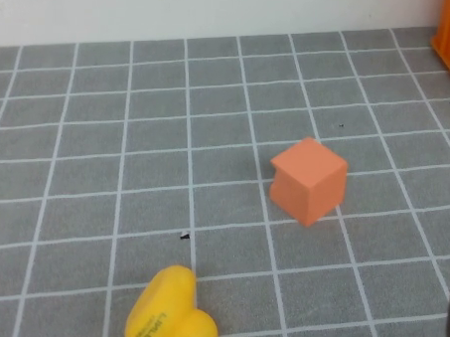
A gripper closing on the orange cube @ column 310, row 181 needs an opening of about 2.1 inches.
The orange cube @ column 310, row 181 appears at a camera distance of 15.0 inches.
